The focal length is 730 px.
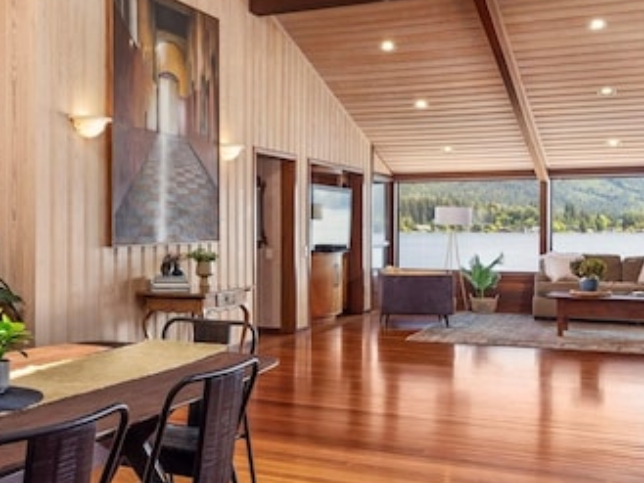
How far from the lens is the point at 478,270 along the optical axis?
34.5 feet

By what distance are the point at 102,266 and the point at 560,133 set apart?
22.2 ft

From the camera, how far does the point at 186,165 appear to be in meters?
5.85

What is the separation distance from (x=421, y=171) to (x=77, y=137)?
7361 mm

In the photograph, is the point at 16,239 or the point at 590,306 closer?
the point at 16,239

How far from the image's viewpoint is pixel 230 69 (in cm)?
677

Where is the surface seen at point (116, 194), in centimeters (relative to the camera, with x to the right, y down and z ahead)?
(-146, -33, 507)

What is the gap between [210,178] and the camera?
6.20m

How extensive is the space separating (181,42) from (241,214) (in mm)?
1774

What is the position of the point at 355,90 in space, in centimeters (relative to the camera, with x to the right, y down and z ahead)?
(41, -189, 912)

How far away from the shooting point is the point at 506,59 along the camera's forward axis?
25.8 ft

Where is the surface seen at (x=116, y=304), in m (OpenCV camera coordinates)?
(-1.48, 0.45, 5.17)

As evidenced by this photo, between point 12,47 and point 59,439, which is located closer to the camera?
point 59,439

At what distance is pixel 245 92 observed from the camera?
7.06 metres

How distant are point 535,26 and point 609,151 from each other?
3232 millimetres

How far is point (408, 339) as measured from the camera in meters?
7.97

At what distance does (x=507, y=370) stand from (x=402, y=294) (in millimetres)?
2655

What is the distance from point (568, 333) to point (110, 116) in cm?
591

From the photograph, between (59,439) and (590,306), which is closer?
(59,439)

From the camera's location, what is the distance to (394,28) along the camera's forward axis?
788 cm

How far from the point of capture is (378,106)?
373 inches

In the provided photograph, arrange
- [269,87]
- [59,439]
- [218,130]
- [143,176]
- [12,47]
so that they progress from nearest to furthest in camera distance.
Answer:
[59,439] < [12,47] < [143,176] < [218,130] < [269,87]

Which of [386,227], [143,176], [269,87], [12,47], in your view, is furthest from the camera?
[386,227]
